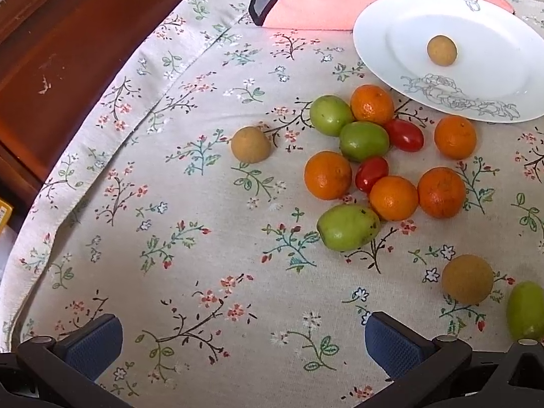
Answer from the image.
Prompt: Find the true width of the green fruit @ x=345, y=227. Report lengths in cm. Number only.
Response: 3.5

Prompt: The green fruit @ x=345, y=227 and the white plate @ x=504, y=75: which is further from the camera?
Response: white plate

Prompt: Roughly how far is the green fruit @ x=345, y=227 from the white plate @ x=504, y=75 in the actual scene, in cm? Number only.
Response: 22.4

